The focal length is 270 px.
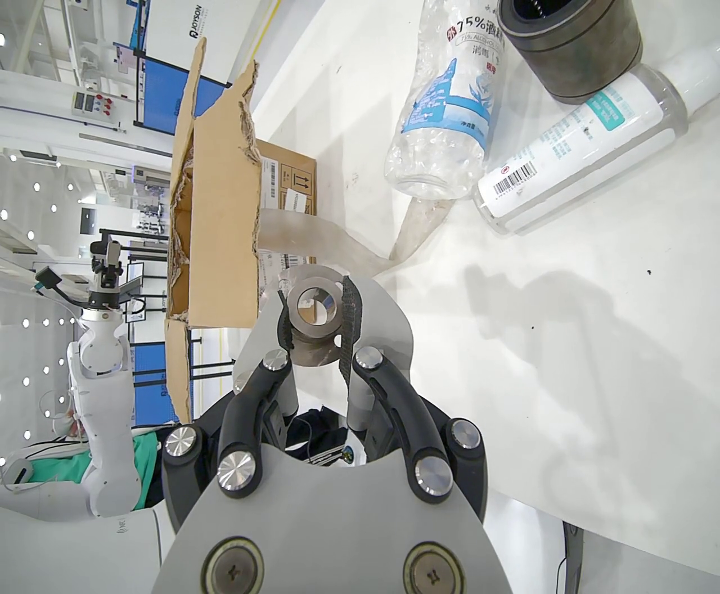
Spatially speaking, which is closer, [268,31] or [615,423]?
[615,423]

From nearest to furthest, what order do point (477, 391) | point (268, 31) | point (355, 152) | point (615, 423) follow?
1. point (615, 423)
2. point (477, 391)
3. point (355, 152)
4. point (268, 31)

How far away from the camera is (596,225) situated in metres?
0.144

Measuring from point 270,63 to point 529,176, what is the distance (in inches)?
122.80

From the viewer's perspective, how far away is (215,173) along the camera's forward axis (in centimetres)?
26.3

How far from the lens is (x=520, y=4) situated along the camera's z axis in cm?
11.8

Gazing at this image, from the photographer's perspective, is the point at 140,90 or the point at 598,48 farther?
the point at 140,90

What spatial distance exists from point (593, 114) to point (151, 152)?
17.311 ft

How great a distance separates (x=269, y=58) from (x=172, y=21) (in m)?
1.175

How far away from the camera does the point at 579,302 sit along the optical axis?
0.494ft

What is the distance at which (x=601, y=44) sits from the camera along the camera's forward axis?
0.353 feet

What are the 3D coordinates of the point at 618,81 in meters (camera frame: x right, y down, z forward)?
(0.124, -0.093, 0.106)

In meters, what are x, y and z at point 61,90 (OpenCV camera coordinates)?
(-3.602, -2.502, 3.077)

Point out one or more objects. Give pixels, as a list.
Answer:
- short metal ring (311,332)
- crumpled clear bottle (444,107)

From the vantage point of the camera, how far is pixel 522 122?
0.175m

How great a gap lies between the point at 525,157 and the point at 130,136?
17.197 ft

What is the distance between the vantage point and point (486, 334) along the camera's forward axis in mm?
196

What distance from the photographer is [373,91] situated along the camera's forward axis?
30.1 cm
